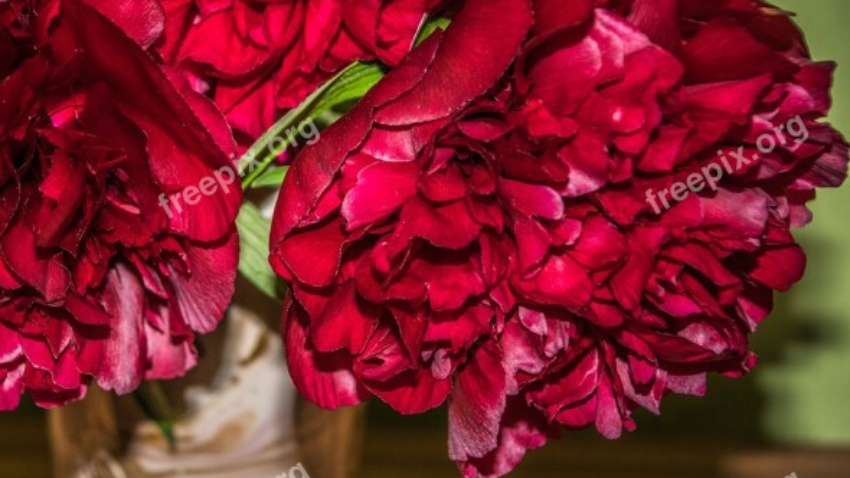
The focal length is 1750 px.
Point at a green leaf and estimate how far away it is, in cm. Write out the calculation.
Pixel: (309, 113)
Endpoints: (238, 170), (376, 64)
Size in the image = √((376 - 238)² + (170 - 64)²) = 174 px
Real size ≈ 4.7 cm
Distance from the camera = focal length × real size / size in the image = 1750 × 4.7 / 174 = 47.3 cm
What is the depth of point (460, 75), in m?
0.420
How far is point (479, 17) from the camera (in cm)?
42.1
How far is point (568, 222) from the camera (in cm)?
43.4
